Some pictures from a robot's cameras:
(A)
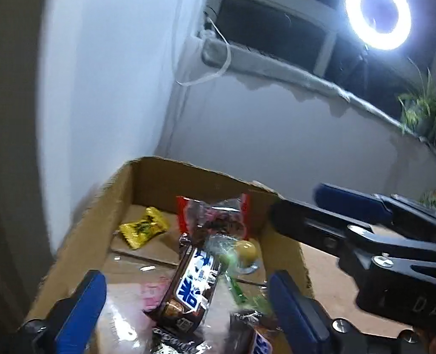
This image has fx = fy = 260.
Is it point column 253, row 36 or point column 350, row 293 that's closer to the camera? point column 350, row 293
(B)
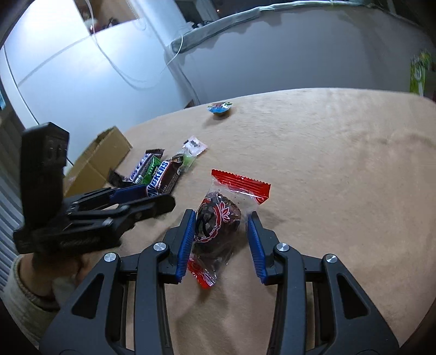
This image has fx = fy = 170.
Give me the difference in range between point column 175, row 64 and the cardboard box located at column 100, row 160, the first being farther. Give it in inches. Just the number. 15.3
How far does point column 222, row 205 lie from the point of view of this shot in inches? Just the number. 4.6
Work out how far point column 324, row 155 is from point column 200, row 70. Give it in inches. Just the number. 28.4
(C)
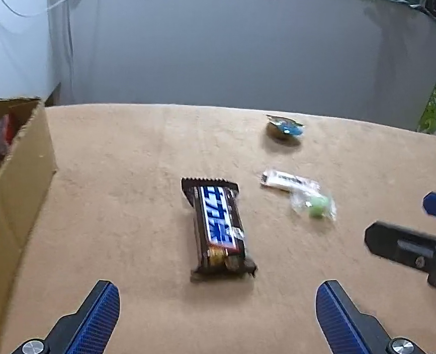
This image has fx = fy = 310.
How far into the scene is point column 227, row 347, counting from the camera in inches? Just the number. 5.7
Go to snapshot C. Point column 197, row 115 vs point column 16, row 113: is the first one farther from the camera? yes
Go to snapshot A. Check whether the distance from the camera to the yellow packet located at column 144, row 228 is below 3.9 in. no
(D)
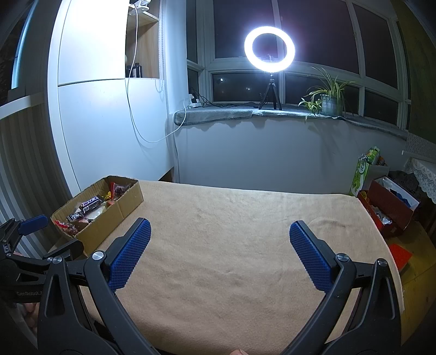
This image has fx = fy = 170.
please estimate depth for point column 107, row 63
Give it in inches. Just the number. 16.1
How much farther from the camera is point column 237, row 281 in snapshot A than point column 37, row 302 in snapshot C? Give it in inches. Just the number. 3.4
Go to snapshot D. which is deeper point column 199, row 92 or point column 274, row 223 point column 199, row 92
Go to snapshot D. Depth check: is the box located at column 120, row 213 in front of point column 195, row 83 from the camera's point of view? yes
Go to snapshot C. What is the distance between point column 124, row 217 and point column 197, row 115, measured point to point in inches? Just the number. 6.2
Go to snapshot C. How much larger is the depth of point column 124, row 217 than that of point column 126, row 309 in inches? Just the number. 2.1
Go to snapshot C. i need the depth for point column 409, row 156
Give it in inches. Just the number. 13.2
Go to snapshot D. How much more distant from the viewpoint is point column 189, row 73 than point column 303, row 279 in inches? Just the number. 39.4
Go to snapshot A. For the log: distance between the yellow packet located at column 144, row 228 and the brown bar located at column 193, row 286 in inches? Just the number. 4.4
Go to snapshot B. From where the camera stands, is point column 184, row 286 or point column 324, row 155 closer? point column 184, row 286
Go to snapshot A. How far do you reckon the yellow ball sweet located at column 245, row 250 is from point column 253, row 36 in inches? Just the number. 56.7
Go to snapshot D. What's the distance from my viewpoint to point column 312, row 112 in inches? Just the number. 26.3
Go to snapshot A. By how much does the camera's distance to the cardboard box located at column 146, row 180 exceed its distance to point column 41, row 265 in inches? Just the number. 5.5
